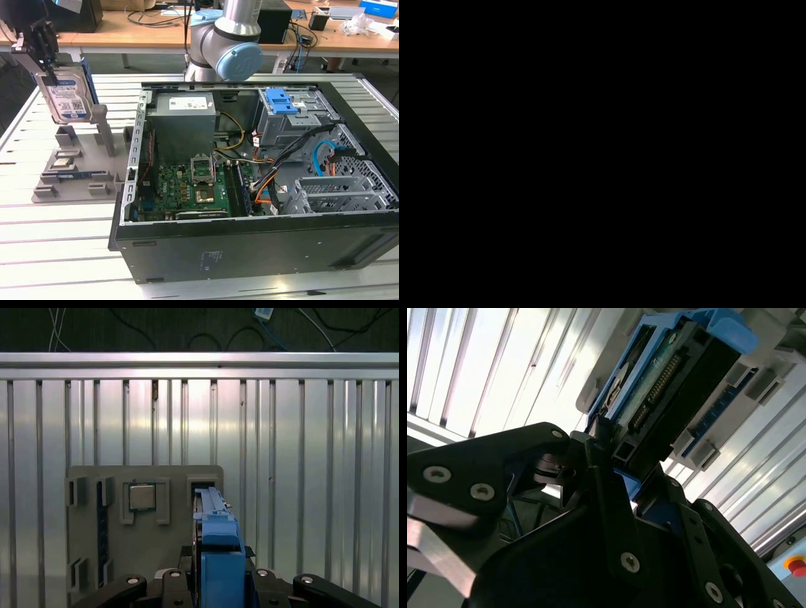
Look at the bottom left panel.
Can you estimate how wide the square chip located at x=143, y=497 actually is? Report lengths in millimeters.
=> I'd put it at 32 millimeters.
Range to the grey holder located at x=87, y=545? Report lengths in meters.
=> 0.332 meters or so.
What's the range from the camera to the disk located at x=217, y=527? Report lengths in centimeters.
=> About 12.4 centimeters.
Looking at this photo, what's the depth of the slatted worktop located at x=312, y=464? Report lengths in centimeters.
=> The depth is 33.7 centimeters.
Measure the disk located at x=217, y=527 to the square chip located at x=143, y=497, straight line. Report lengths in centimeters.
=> Around 21.3 centimeters, point to point.
